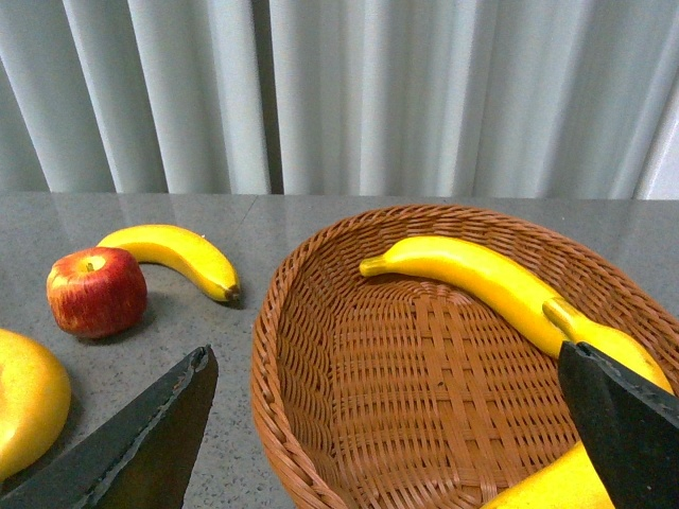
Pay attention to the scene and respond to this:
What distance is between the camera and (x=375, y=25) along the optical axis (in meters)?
0.52

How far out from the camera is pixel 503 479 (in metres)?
0.23

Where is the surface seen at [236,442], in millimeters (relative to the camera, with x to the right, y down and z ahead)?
(-65, 114, 261)

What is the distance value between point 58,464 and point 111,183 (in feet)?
2.25

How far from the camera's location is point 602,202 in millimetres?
617

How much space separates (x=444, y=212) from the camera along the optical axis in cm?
40.2

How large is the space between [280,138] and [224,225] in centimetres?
15.3

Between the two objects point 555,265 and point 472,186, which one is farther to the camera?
point 472,186

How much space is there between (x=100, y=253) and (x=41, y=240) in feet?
0.76

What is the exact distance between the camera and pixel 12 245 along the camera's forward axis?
19.40 inches

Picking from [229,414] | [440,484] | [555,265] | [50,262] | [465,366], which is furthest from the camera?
[50,262]

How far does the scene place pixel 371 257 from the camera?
0.39m

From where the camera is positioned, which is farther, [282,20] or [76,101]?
[76,101]

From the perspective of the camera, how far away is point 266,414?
0.20 meters

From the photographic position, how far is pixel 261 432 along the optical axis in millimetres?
191

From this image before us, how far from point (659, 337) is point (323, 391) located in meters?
0.21

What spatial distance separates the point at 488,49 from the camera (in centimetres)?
54.2

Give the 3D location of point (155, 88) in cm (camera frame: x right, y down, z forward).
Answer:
(-24.7, -22.9, 56.0)

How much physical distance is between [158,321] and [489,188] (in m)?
0.51

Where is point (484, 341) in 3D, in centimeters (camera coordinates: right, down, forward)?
(11.1, 6.4, 32.5)

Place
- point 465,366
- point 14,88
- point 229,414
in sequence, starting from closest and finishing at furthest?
point 229,414
point 465,366
point 14,88

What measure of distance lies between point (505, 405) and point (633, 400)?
0.21 metres
